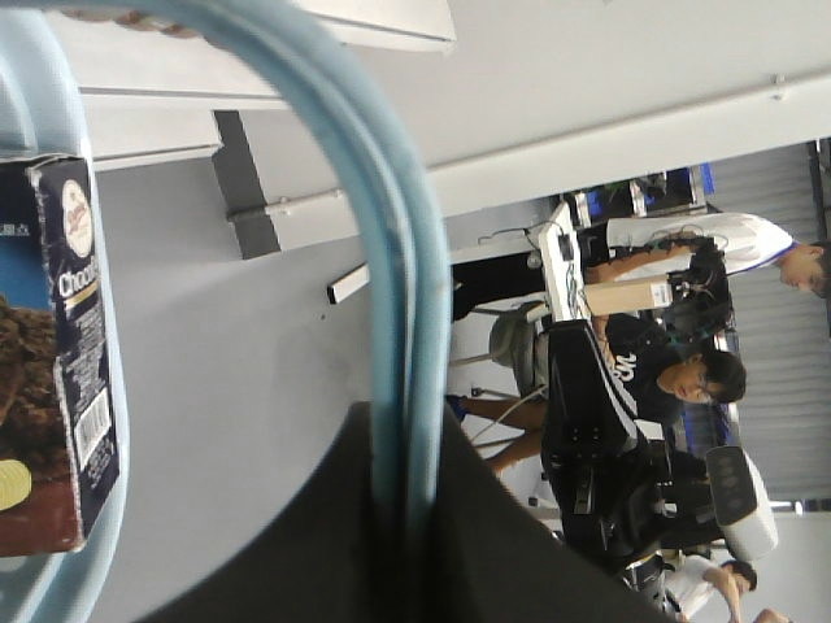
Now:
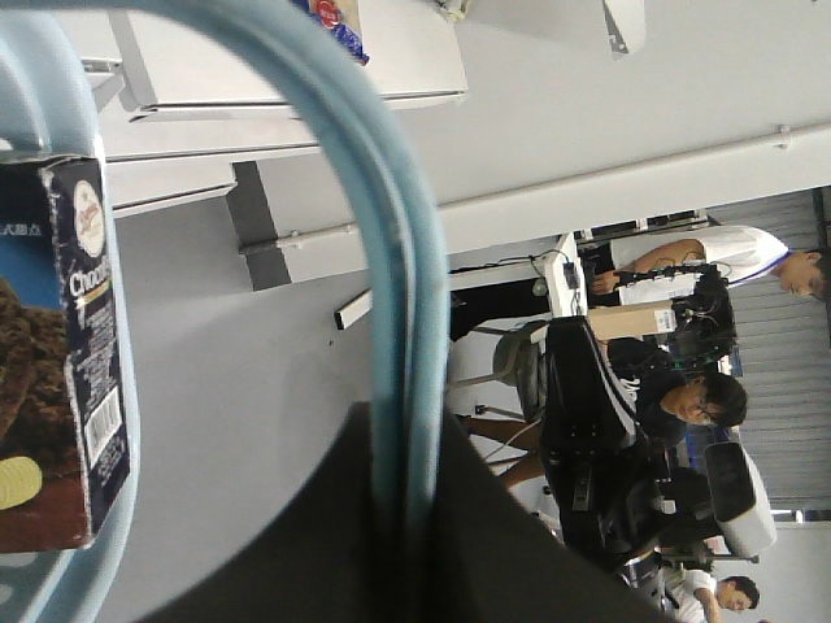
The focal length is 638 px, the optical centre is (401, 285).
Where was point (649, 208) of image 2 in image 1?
[644, 165]
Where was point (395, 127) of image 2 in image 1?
moved
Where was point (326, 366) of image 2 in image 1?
[318, 340]
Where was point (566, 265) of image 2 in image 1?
[561, 236]
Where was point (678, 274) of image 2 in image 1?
[674, 247]
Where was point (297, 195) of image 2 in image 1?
[286, 159]
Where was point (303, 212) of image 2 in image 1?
[291, 177]
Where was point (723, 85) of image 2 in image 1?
[718, 34]
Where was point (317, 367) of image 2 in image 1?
[308, 341]
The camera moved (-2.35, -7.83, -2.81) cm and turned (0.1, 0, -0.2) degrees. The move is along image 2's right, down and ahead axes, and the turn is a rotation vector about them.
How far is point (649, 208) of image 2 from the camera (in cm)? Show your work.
Match in image 1: (644, 165)
Lens distortion: small
Corrected for the turn = (644, 165) rotated by (-0.1, 0, 0.2) degrees = (644, 167)
Disparity in y = 167 - 208 = -41 px
Pixels from centre = 167 - 285 = -118 px
Depth = (focal length × move down - pixels from centre × move ahead) / disparity = (638 × (-7.83) - (-118) × (-2.81)) / (-41) = (-4995.54 - 331.58) / (-41) = -5327.12 / (-41) = 129.9 cm
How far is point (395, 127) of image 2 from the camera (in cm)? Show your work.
Match in image 1: it moved, so can't triangulate
Estimated depth ≈ 8.6 cm
